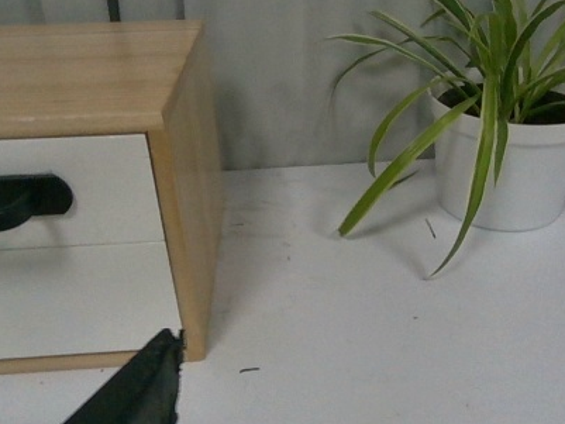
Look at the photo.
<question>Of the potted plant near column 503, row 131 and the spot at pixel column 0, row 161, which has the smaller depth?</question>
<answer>The spot at pixel column 0, row 161.</answer>
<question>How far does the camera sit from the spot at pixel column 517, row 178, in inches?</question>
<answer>21.9 inches.</answer>
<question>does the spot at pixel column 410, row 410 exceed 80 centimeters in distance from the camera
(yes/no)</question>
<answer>No.</answer>
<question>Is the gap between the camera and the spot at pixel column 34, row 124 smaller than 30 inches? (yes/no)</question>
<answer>Yes.</answer>
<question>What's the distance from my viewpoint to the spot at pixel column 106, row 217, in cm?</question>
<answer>37.6 centimeters.</answer>
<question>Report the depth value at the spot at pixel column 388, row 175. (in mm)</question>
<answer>527 millimeters.</answer>
